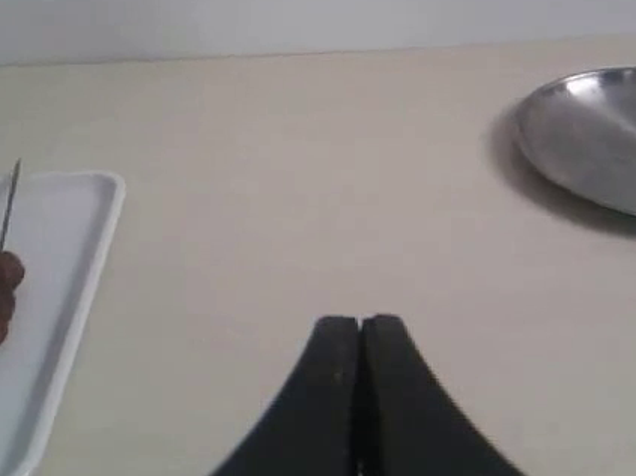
Operator: Along the optical axis, what's the offset from point (539, 185) to point (36, 29)?
Robot: It's 18.5 cm deeper.
Operator: Is it point (483, 460) or point (298, 194) that's closer to the camera?
Robot: Point (483, 460), I think.
Operator: Which sits further from the lens, point (495, 442) or point (69, 301)?
Robot: Point (69, 301) is further.
Operator: i need the depth for point (469, 329)
Robot: It's 39.2 cm away.
Operator: Compute the norm of the vector from point (36, 29) to point (469, 329).
Robot: approx 49.7 cm
Operator: What distance separates point (539, 185) from point (69, 301)?
Robot: Roughly 30.0 cm in a straight line.
